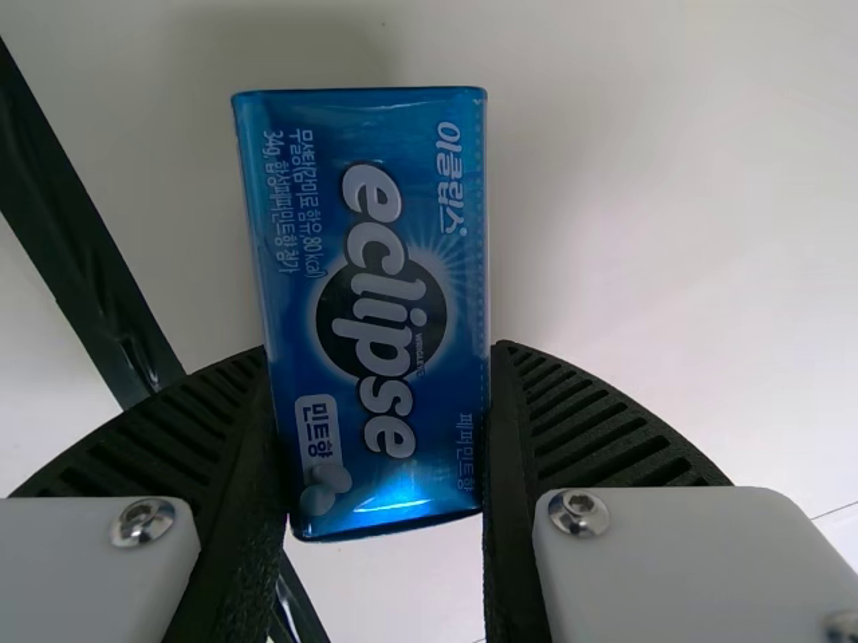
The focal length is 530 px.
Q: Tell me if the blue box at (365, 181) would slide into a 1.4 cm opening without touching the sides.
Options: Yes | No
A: No
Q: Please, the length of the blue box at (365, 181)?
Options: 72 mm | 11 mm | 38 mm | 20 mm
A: 72 mm
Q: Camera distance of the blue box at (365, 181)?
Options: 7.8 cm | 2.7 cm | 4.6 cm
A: 7.8 cm
